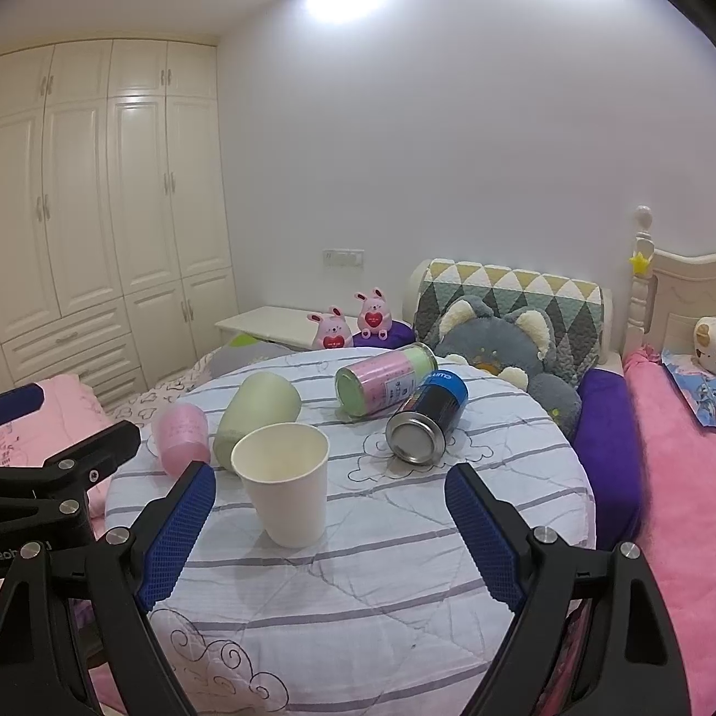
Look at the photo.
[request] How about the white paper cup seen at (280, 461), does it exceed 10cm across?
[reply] No.
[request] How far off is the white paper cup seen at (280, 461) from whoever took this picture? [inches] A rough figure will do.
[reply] ~11in.
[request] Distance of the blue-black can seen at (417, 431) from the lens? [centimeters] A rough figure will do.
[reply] ~31cm.
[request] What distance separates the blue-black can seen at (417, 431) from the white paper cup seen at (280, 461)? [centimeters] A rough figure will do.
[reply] ~13cm.
